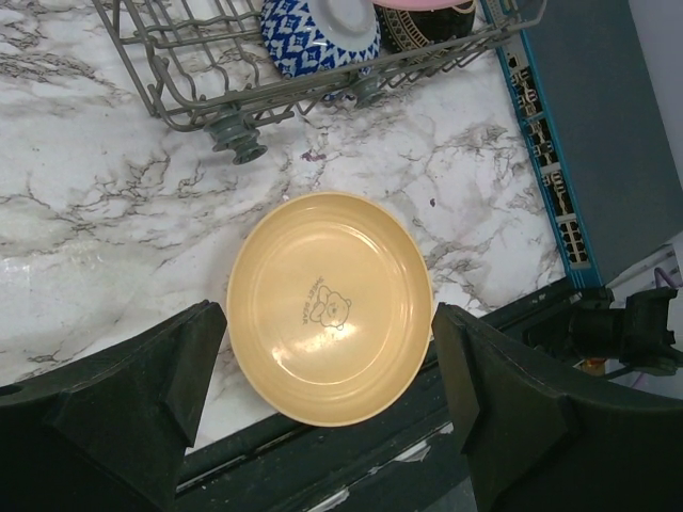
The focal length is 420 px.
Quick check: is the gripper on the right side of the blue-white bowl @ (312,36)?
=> yes
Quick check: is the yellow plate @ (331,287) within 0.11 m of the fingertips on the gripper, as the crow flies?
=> no
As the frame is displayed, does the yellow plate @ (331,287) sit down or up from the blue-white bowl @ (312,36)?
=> down
